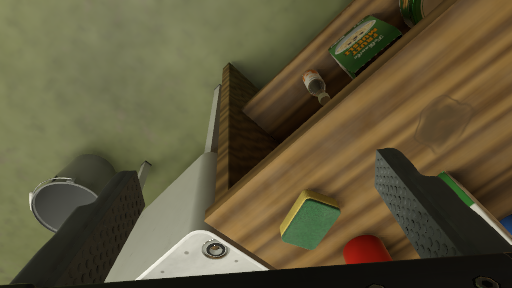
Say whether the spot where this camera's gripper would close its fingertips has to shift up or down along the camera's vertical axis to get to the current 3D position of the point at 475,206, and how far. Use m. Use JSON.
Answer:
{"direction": "down", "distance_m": 0.072}

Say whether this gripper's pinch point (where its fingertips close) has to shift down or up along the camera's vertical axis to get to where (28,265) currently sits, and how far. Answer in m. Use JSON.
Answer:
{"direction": "down", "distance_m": 0.020}

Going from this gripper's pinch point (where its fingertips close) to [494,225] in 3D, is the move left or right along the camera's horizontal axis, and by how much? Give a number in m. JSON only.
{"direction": "right", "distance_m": 0.312}

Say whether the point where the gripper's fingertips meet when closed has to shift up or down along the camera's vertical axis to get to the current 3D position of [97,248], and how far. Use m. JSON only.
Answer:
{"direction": "down", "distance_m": 0.020}

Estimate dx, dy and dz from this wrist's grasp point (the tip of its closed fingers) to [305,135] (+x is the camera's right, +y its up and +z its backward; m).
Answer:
(0.073, 0.029, -0.348)

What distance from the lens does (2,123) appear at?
1.422m

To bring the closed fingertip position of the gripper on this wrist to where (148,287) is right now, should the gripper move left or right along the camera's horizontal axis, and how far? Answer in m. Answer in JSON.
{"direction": "left", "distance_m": 0.023}

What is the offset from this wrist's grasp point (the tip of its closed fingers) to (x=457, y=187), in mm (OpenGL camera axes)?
(306, -50, -359)

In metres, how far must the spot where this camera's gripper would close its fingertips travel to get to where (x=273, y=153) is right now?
0.384

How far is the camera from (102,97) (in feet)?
4.577

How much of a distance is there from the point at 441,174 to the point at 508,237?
146 mm

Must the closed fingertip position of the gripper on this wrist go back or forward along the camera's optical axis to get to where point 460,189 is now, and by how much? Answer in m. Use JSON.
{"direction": "forward", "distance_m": 0.353}

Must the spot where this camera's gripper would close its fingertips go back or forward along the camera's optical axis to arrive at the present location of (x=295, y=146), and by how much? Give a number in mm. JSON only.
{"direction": "forward", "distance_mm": 356}

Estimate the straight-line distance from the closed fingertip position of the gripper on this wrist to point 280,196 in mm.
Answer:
410

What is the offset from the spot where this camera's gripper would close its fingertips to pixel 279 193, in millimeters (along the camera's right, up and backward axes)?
(38, -65, -399)

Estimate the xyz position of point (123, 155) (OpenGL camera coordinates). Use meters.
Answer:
(-0.593, -0.051, -1.534)

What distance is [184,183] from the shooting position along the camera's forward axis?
0.890 metres

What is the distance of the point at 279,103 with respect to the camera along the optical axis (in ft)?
3.365
